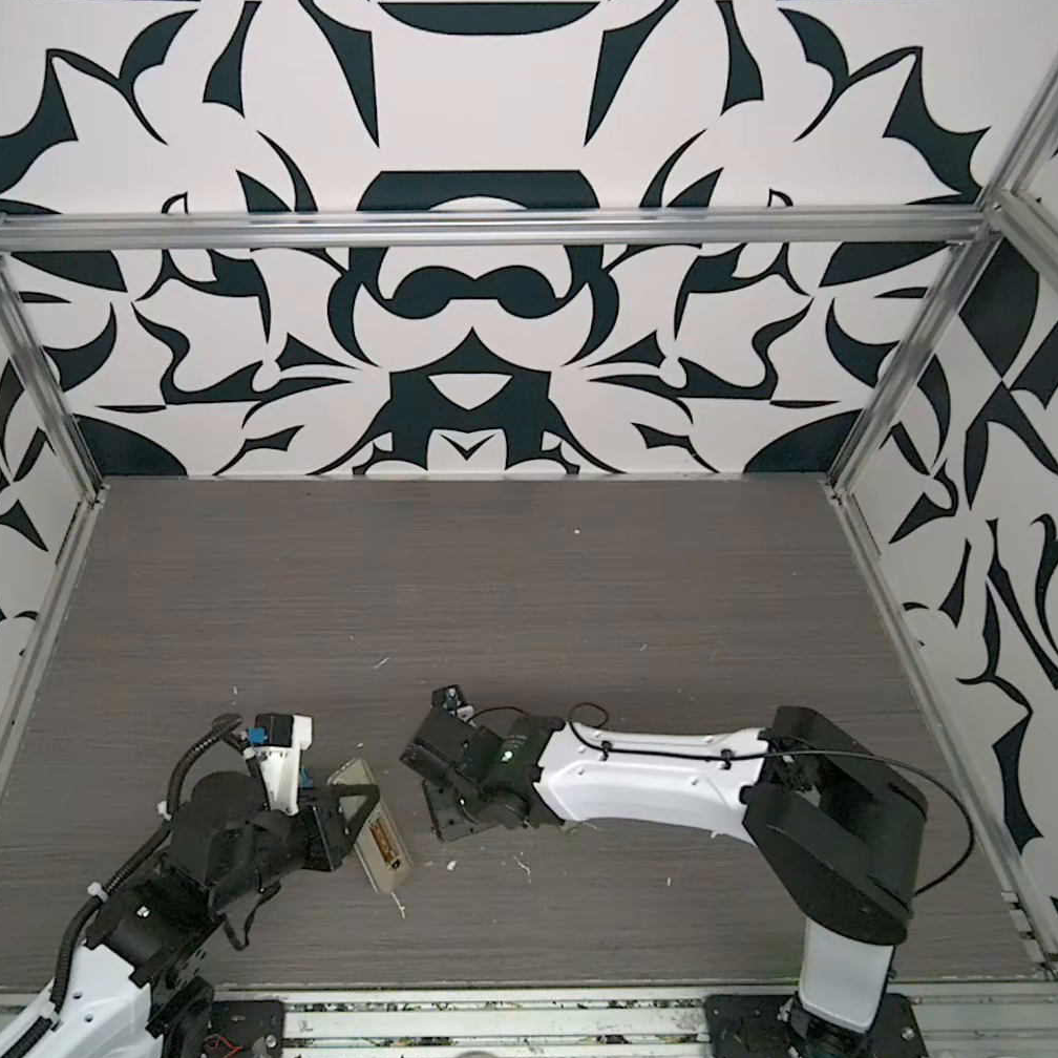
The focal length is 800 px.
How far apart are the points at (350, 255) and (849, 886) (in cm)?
85.6
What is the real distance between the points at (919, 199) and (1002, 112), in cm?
10.6
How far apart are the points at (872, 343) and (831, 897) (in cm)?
87.2
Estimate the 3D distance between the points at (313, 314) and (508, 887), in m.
0.746
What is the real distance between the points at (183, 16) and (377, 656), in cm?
72.6
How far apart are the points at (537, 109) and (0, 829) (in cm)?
99.1
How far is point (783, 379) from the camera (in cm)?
113.7
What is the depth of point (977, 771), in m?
0.986
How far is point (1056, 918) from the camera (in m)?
0.865
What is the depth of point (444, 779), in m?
0.699
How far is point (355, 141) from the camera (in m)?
0.885
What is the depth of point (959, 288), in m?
0.997
